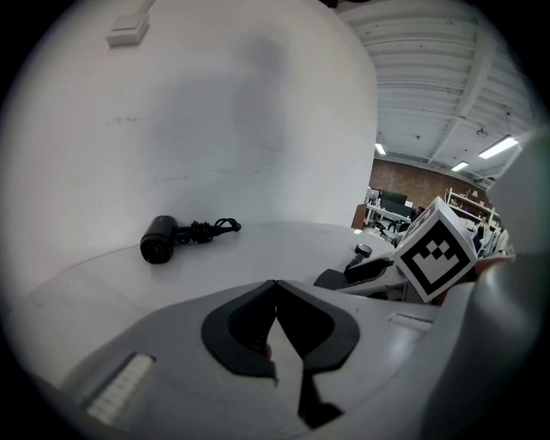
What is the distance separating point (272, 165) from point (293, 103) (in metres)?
0.265

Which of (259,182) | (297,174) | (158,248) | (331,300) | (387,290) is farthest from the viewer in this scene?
(297,174)

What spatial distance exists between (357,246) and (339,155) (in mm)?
606

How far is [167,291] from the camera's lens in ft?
0.541

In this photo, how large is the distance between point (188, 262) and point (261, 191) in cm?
31.7

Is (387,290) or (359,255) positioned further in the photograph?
(359,255)

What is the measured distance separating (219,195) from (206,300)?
341 mm

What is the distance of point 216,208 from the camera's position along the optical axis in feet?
1.214

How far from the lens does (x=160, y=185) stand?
25.4 cm

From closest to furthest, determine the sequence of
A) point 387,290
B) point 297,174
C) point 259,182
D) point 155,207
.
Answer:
point 387,290 → point 155,207 → point 259,182 → point 297,174

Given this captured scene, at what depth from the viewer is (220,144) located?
1.032ft

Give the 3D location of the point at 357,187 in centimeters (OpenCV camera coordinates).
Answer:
(78.8, -29.7, 107.5)

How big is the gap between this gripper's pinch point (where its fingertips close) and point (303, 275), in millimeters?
166

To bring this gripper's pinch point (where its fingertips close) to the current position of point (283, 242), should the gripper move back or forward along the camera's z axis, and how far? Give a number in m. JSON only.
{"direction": "forward", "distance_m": 0.256}

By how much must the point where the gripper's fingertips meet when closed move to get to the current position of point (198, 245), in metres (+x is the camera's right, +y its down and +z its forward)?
(-0.199, 0.013, 0.190)

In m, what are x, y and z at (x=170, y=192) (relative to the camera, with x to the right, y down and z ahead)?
(-0.265, -0.068, 0.277)

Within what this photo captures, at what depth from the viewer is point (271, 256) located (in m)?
0.302

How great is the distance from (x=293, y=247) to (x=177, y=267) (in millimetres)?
281

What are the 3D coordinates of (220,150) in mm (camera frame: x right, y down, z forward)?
(-149, -191, 321)

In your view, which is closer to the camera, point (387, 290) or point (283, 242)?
point (387, 290)

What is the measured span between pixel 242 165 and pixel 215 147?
0.320 feet

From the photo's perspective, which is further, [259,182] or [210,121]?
[259,182]

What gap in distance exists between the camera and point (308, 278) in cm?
24.5

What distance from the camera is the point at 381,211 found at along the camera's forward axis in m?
2.538

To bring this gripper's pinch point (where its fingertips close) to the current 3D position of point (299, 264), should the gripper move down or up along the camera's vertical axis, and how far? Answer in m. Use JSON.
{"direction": "down", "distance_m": 0.050}

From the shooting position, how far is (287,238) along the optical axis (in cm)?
39.1

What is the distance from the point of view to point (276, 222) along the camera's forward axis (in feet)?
1.693
